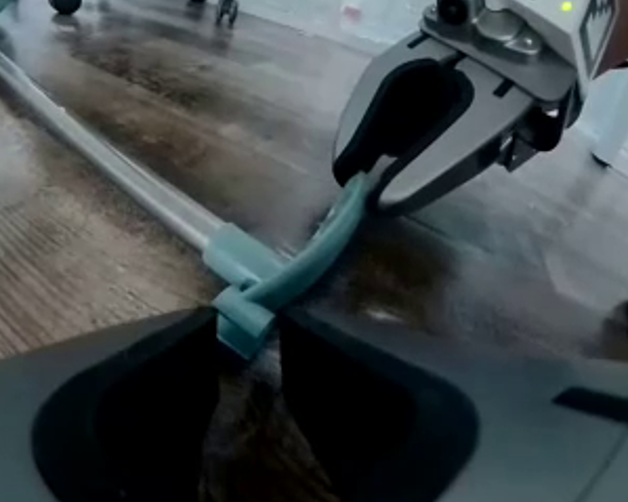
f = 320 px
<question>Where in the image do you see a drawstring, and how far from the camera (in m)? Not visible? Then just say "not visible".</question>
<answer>not visible</answer>
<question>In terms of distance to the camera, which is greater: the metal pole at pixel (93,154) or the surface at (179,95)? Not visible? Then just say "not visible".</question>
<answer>The more distant is the surface at (179,95).</answer>
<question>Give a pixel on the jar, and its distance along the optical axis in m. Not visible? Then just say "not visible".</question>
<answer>not visible</answer>
